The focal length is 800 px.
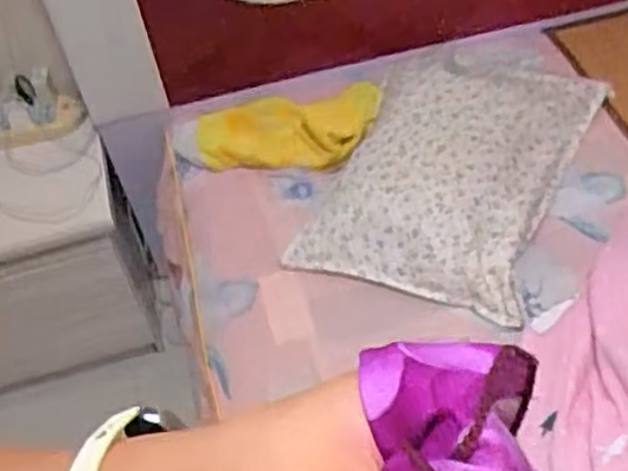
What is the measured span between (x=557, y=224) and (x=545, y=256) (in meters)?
0.059

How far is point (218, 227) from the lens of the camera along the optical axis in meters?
1.297

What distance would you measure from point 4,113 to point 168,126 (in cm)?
29.1

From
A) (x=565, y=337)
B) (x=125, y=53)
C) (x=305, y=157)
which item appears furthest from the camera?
(x=125, y=53)

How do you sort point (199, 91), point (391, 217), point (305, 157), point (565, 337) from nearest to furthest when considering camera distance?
point (565, 337), point (391, 217), point (305, 157), point (199, 91)

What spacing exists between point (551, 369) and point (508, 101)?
45.3 cm

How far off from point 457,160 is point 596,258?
24.1 centimetres

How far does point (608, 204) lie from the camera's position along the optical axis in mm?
1200

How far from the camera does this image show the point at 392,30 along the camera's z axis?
1.421 m

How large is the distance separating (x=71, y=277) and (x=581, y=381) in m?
0.851

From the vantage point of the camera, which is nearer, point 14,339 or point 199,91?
point 14,339

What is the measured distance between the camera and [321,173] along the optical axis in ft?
4.198

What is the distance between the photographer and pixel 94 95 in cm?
151.9

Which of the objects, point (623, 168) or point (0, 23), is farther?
point (0, 23)

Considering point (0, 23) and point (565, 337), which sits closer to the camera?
point (565, 337)

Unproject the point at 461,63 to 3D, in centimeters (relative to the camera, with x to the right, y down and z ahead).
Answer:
(24.7, -28.9, 134.8)

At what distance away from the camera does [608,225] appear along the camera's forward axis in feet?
3.858

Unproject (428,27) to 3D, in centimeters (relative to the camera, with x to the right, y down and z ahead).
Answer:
(20.3, -36.8, 142.7)

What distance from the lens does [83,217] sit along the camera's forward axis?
1.363 m

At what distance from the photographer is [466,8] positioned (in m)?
1.405

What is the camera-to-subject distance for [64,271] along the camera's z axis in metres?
1.374

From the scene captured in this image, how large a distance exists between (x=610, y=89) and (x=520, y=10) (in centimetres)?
22.6

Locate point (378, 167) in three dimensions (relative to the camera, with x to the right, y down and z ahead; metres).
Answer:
(0.096, -0.101, 1.189)
